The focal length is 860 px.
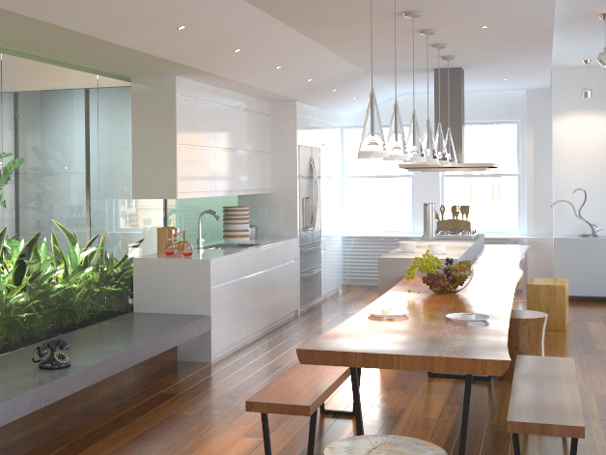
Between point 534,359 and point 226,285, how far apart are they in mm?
2840

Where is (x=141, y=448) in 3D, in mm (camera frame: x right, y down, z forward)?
(-868, 1182, 4617)

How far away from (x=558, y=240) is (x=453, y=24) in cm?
459

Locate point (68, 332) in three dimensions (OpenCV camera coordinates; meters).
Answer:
(-1.64, 0.74, 5.98)

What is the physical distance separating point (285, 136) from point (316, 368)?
464cm

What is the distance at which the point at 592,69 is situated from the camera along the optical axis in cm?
1017

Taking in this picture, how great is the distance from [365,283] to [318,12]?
255 inches

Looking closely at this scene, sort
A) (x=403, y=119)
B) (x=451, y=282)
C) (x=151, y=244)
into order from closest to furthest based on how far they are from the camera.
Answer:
(x=451, y=282) → (x=151, y=244) → (x=403, y=119)

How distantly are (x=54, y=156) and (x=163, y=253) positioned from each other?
174 cm

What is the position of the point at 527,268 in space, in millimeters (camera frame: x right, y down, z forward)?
(2815, 503, 10945)

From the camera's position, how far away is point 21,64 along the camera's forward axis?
5368 millimetres

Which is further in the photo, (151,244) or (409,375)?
(151,244)

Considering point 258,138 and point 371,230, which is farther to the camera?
point 371,230

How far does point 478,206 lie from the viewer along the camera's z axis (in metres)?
11.3

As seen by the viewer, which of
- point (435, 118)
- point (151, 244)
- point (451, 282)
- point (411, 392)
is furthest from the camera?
point (435, 118)

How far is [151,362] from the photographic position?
6.39 metres

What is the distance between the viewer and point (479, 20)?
597 cm

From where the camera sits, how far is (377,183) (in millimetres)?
11582

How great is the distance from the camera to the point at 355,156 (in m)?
11.7

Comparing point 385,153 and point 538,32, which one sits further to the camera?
point 538,32

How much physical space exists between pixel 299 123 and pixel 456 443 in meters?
5.06

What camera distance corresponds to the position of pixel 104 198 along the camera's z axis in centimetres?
645

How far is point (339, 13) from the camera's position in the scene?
5593 mm
